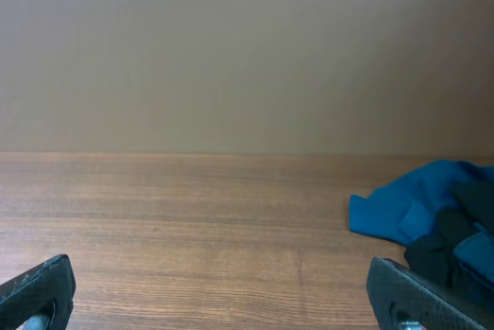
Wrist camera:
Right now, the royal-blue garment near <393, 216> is 0.400 meters from the gripper tips.
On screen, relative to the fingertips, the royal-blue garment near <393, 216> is higher.
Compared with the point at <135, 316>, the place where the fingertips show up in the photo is higher.
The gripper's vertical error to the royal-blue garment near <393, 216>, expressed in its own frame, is 0.175 meters down.
